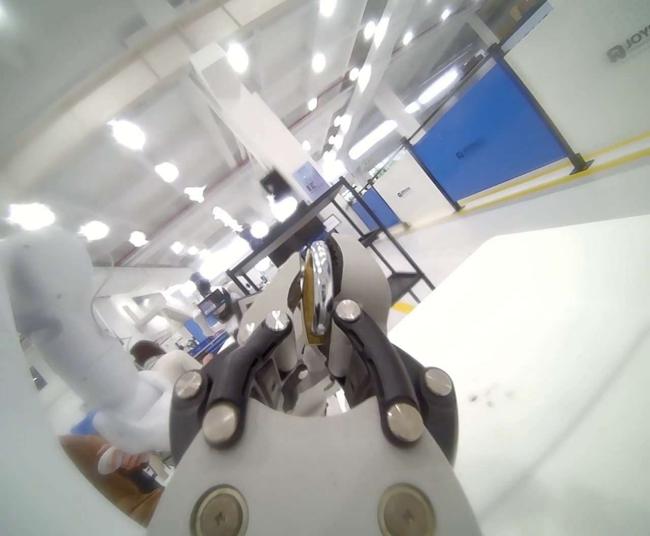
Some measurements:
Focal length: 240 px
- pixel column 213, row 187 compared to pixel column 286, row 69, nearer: Pixel column 286, row 69.
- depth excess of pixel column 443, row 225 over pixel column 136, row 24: 1.15 m.
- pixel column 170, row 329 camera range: 5.21 m.
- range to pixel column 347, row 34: 3.72 m.
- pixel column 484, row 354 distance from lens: 0.37 m.
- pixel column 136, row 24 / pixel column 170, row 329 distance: 5.13 m.
